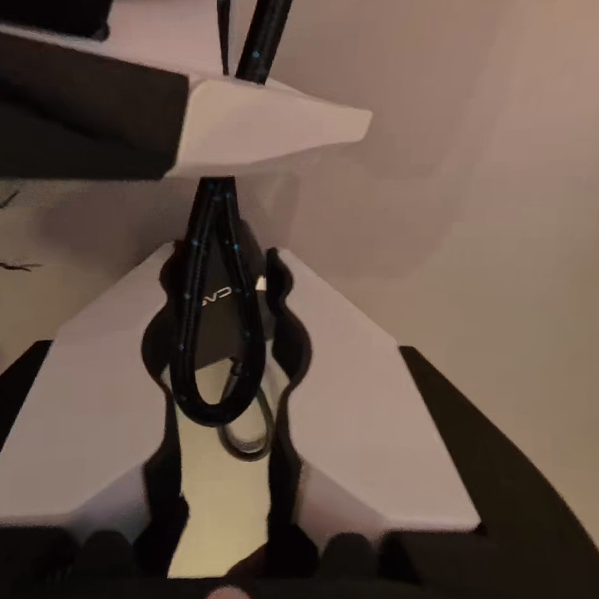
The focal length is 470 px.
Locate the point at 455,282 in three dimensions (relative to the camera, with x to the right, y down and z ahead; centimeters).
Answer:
(6.9, -0.8, 23.1)

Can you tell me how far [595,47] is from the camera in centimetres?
20.8

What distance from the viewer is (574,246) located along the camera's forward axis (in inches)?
8.95

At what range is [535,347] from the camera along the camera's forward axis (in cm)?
23.8

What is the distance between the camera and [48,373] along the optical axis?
0.261 ft

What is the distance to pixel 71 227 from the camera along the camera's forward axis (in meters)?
0.224

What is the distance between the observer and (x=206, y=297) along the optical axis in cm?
21.8

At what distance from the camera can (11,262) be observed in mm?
228

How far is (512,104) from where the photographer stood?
0.699ft

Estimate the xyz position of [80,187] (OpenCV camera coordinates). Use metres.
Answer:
(-0.111, -0.056, 0.219)

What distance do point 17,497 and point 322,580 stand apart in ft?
0.138

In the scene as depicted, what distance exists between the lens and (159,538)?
10.41 inches

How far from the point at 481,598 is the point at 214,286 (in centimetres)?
17.4

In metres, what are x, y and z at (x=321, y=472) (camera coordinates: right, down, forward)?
(0.002, 0.026, 0.071)
